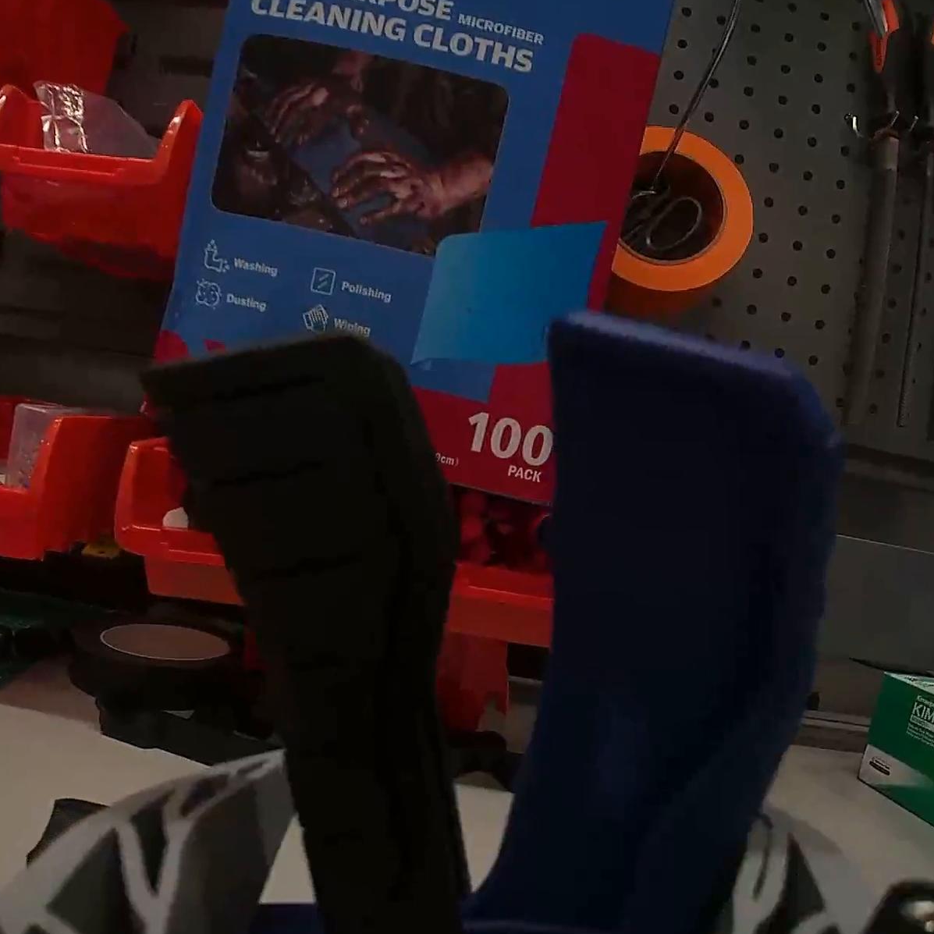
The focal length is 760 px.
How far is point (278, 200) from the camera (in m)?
0.300
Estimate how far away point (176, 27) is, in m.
0.485
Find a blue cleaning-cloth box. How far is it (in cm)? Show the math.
Location: (412, 154)
Edges: (210, 80), (632, 181)
Size in the image = √((632 - 210)² + (181 - 80)²) = 434 px
Physical size ≈ 17.8 cm
Depth = focal length × physical size / size in the image = 760 × 17.8 / 434 = 31.2 cm
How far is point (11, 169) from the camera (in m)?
0.345
